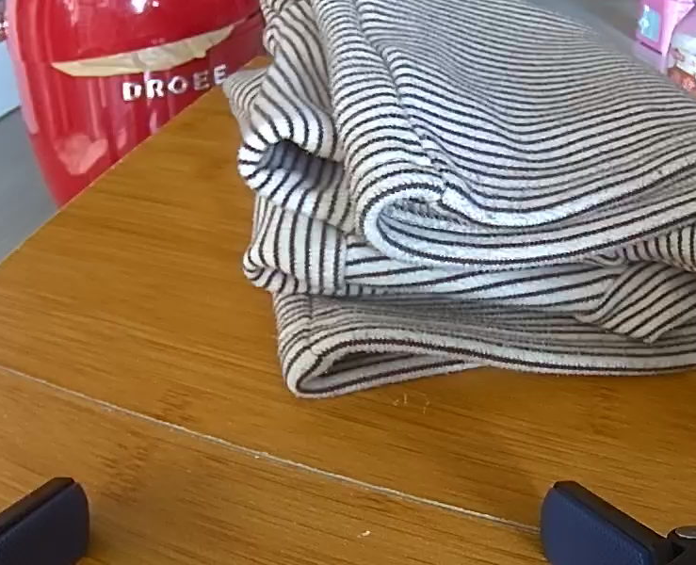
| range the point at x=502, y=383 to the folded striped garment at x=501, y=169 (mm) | 59 |
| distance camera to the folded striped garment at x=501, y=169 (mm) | 182 |
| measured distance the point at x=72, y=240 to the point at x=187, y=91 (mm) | 386 |
